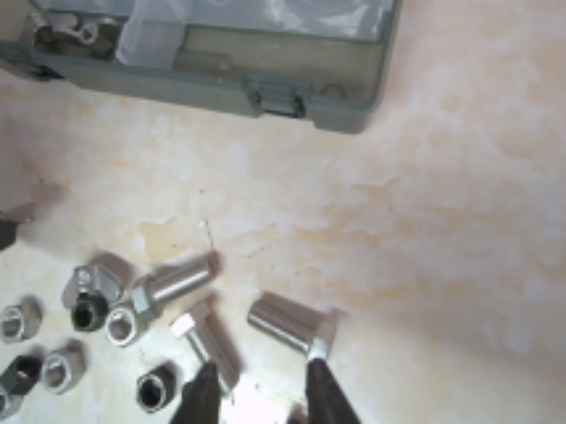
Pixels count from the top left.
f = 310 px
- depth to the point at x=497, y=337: 179 millimeters
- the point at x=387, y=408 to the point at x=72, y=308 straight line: 207 millimeters
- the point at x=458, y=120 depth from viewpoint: 196 millimeters
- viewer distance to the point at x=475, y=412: 177 millimeters
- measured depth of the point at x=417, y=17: 208 millimeters
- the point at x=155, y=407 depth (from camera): 191 millimeters
